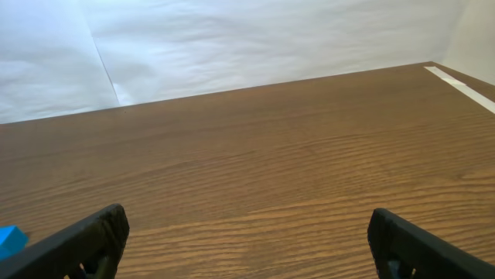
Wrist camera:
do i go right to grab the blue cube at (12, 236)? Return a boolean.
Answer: False
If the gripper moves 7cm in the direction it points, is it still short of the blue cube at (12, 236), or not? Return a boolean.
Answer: True
